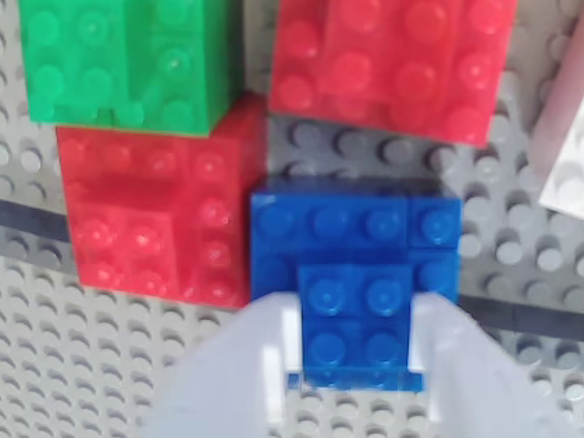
<question>The point at (124, 398) and the point at (433, 360): which is further from the camera?</question>
<answer>Of the point at (124, 398) and the point at (433, 360), the camera is farther from the point at (124, 398).</answer>
<question>From the camera, how far is the red brick located at (166, 213)? Report lengths in centimeters. A rough figure will do.</question>
<answer>Judging by eye, the red brick located at (166, 213) is 11 cm from the camera.</answer>
<question>how far away is the point at (209, 117) from the camera in this shot
Report lengths in centimeters. A rough figure will do.</question>
<answer>Measured from the camera, the point at (209, 117) is 11 cm away.</answer>
<question>Estimate how far from the lens the blue Lego brick located at (353, 255) is. Report lengths in centimeters. A rough figure will do.</question>
<answer>The distance between the lens and the blue Lego brick located at (353, 255) is 12 cm.</answer>
<question>From where this photo was taken, how far away is the point at (477, 71)? Report lengths in centimeters. A rough figure will do.</question>
<answer>Measured from the camera, the point at (477, 71) is 10 cm away.</answer>
<question>Report the depth value at the point at (561, 56). Report lengths in centimeters. A rough figure will do.</question>
<answer>The point at (561, 56) has a depth from the camera of 12 cm.</answer>
<question>Find the distance between the point at (477, 71) and the blue Lego brick located at (353, 255). Report lengths in centimeters. A rough figure will do.</question>
<answer>Measured point to point, the point at (477, 71) and the blue Lego brick located at (353, 255) are 3 cm apart.</answer>
